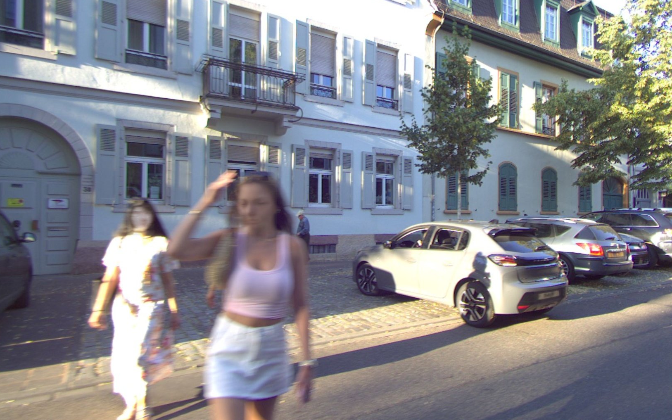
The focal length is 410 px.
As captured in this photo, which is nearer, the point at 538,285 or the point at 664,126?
the point at 538,285

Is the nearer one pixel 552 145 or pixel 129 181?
pixel 129 181

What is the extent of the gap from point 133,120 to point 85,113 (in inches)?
41.4

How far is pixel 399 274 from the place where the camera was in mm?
6997

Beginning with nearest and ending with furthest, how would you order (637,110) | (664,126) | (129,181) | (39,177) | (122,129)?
1. (39,177)
2. (122,129)
3. (129,181)
4. (664,126)
5. (637,110)

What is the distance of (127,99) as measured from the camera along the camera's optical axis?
10454 millimetres

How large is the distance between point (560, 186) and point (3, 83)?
2201 cm

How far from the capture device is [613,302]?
7.21 m

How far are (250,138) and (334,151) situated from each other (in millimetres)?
2863

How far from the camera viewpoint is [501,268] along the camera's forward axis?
18.0 feet

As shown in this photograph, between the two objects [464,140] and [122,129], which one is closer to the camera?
[464,140]

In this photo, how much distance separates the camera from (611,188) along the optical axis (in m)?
24.2

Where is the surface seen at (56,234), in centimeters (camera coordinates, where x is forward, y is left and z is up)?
(995, 676, -57)

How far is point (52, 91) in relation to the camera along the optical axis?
9.68 metres

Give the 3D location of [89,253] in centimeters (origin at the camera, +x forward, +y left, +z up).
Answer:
(1008, 605, -104)

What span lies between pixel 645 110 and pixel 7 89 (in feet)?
66.7

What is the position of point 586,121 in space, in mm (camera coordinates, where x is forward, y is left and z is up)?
(16816, -10481, 3557)

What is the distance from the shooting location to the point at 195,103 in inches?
444

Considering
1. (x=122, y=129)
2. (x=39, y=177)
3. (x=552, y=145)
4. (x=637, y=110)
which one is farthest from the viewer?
(x=552, y=145)

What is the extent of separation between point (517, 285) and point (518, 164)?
14835 millimetres

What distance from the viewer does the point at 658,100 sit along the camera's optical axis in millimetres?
15431

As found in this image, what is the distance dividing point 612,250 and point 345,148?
26.6ft

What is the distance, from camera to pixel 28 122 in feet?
31.7
